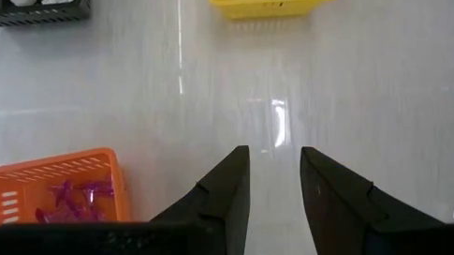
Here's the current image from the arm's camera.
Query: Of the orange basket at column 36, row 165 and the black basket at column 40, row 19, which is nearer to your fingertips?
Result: the orange basket
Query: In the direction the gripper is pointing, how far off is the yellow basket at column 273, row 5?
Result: 0.183 metres
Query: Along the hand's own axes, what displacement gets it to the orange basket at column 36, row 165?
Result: 0.165 metres left / 0.058 metres down / 0.093 metres forward
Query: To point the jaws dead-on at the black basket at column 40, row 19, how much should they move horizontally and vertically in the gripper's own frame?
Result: 0.202 metres left / 0.037 metres up
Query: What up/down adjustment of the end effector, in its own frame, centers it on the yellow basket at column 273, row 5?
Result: 0.049 metres up
